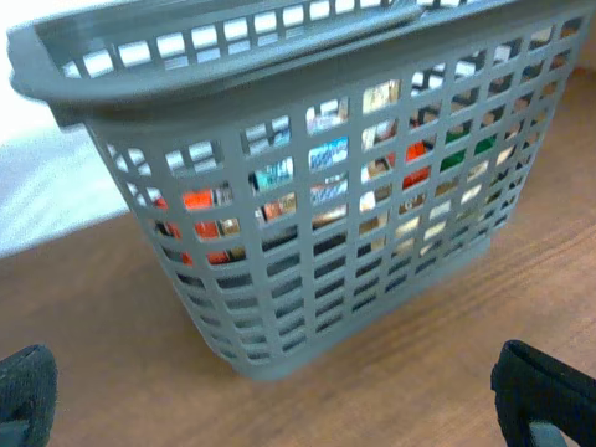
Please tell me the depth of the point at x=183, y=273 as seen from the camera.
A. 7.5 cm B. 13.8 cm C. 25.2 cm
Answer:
C. 25.2 cm
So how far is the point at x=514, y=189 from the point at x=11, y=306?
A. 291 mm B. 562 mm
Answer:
B. 562 mm
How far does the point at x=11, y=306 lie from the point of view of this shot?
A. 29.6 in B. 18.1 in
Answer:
B. 18.1 in
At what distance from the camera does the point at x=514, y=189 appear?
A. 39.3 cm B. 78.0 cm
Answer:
A. 39.3 cm
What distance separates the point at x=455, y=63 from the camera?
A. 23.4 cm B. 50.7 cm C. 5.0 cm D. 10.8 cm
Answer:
A. 23.4 cm
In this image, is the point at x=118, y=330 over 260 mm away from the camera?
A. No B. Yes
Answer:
B. Yes
